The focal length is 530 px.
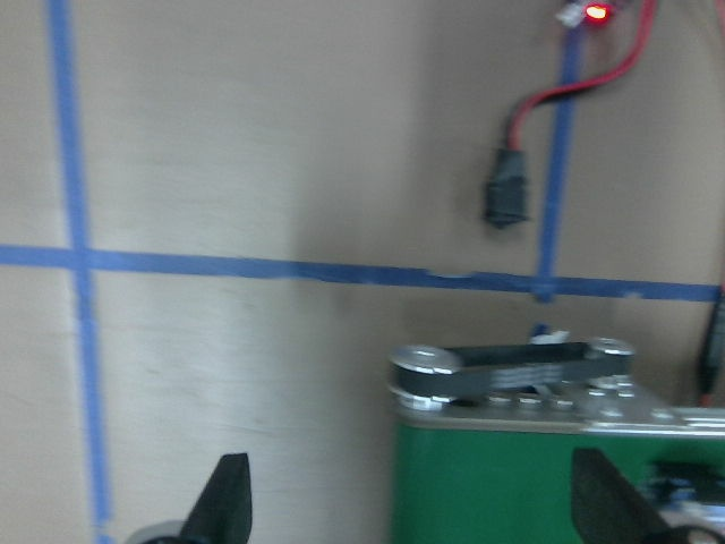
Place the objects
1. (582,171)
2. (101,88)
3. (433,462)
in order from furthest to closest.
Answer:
(582,171)
(101,88)
(433,462)

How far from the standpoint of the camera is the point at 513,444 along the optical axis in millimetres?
225

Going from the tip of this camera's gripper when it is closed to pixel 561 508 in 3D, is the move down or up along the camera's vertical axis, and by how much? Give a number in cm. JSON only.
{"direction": "down", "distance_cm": 4.8}

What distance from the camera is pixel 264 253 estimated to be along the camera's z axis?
27.0 cm

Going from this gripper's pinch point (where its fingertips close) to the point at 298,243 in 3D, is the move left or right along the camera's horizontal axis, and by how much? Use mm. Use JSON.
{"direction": "left", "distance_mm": 47}

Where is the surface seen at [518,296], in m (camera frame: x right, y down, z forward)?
(0.083, 0.012, 0.286)

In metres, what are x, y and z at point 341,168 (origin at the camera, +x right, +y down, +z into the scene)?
(-0.012, -0.053, 0.263)

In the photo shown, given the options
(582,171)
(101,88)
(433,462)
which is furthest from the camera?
(582,171)

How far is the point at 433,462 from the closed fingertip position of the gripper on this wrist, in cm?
7.0

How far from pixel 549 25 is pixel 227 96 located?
0.160 metres

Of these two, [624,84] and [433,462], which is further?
[624,84]

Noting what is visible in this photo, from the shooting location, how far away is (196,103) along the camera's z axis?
250 mm

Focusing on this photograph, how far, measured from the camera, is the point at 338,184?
26.5cm

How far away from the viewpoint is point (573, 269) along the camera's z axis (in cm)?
28.6

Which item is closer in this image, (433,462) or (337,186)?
(433,462)

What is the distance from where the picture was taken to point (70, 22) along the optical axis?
0.238 meters

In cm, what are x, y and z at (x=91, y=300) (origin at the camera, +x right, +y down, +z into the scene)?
(-14.0, 1.4, 26.8)

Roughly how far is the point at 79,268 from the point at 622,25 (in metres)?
0.294

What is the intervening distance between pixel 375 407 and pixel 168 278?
0.131 meters

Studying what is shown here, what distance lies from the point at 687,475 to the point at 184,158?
0.910ft

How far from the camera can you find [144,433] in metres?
0.287

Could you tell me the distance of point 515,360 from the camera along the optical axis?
236 millimetres

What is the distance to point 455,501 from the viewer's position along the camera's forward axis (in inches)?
9.05

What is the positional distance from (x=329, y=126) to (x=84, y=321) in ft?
0.524

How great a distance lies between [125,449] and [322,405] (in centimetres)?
11.1

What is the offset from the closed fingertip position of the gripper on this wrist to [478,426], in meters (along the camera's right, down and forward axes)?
(0.035, 0.007, 0.061)
